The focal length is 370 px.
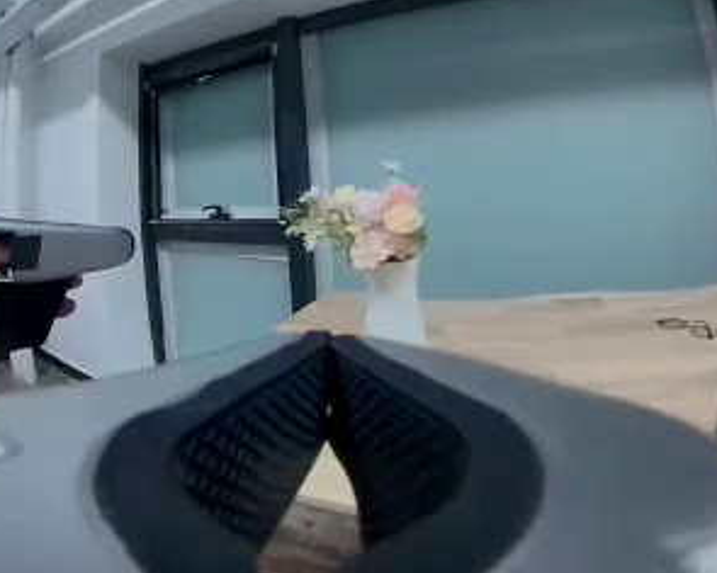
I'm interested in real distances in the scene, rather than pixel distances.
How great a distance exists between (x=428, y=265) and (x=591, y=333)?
0.743m

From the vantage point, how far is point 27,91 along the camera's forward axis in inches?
57.20

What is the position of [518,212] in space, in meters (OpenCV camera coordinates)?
(0.577, -0.239, 1.266)

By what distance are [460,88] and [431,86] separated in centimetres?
11.1

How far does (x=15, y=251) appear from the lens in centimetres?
15.3

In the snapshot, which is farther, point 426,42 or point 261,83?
point 261,83

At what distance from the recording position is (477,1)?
41.98 inches

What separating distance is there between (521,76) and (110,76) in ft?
6.279

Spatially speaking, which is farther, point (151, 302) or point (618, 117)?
point (151, 302)

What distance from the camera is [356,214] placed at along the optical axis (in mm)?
453

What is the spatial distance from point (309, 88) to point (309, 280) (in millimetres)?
805

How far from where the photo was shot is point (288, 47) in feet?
4.098

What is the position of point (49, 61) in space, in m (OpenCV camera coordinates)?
(-1.841, -1.180, 1.444)

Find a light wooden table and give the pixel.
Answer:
(582, 382)

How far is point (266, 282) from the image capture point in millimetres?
1679

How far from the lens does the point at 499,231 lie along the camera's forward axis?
51.48 inches

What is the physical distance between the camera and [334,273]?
5.106 ft

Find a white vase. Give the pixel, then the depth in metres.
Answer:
(390,307), 0.500 metres
